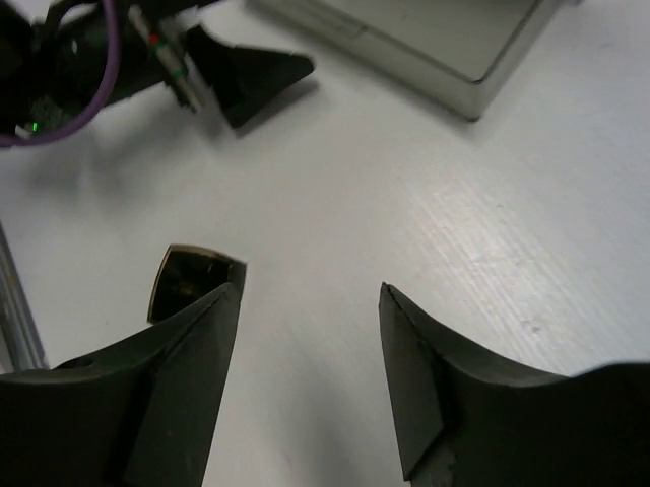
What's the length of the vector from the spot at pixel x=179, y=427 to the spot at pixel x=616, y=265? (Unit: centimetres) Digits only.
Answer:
24.6
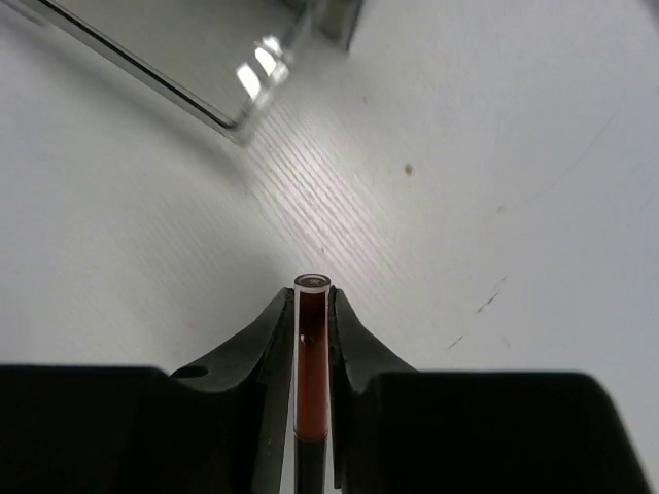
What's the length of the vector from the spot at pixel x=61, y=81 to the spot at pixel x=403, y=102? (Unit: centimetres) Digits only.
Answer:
22.2
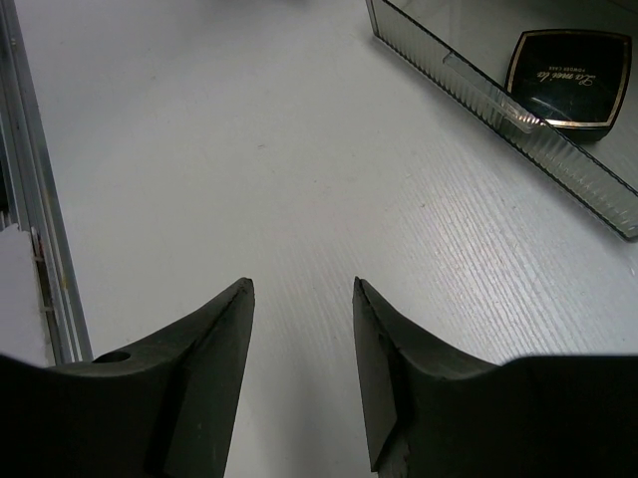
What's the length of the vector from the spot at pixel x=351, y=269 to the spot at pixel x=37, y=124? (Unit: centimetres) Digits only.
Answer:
36.5
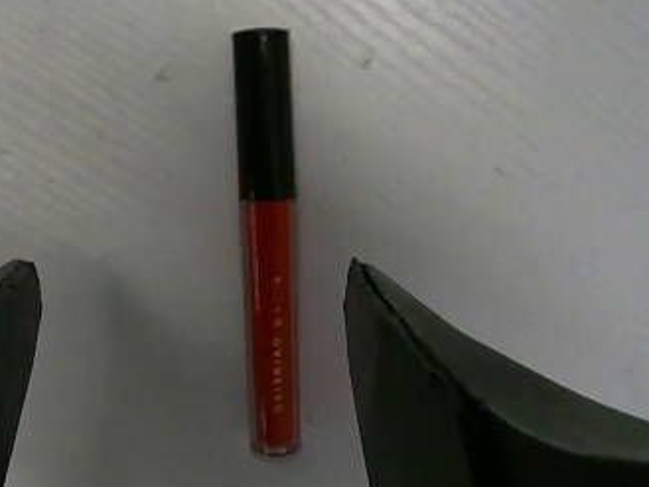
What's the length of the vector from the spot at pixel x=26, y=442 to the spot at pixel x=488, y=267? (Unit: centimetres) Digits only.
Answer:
12.7
